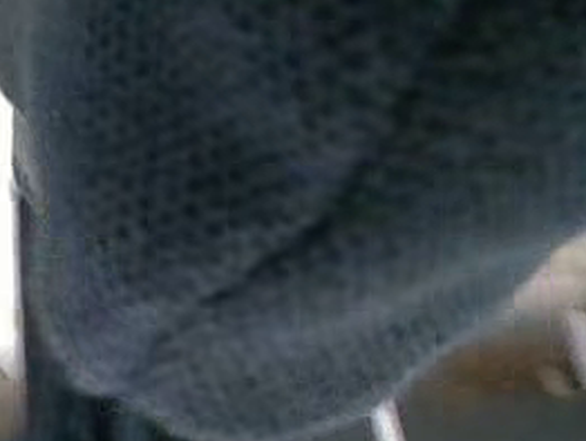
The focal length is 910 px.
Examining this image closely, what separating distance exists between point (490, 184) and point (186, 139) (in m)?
0.03

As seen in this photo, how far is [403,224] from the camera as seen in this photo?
0.08 meters

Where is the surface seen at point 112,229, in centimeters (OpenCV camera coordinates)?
(-1.7, 0.1, 8.3)

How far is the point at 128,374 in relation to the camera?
9.1cm

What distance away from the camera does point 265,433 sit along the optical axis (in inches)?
3.86

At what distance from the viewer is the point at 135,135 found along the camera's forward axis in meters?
0.08

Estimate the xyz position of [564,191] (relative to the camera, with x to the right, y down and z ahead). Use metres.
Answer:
(0.021, -0.002, 0.077)

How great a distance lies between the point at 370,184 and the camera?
7.4 cm

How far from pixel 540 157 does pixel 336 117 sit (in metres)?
0.02

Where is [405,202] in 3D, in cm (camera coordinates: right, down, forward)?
(0.9, -0.1, 7.4)

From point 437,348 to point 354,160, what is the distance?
0.04 metres

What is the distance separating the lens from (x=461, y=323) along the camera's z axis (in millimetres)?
102

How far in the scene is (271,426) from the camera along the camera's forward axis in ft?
0.32

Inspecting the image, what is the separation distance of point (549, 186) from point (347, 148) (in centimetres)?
1.7

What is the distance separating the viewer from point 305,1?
2.67 inches

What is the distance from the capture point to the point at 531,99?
7.0 cm

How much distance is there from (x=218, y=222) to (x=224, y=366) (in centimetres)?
1.8
